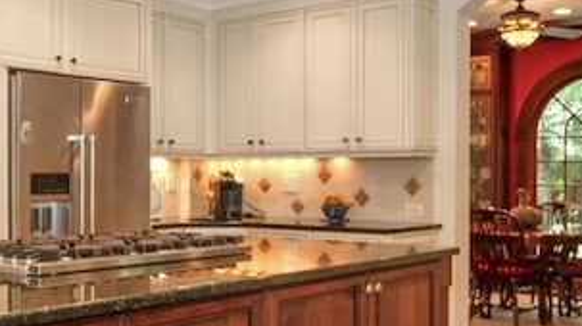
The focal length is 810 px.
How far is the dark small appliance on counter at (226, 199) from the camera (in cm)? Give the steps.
Endpoints: (228, 171), (227, 221)
Physical size ~ 36.9 cm
Size in pixels = sqrt((228 - 227)**2 + (221 - 171)**2) = 50 px
Distance from the camera = focal length * physical size / size in pixels = 810 * 36.9 / 50 = 597.8 cm
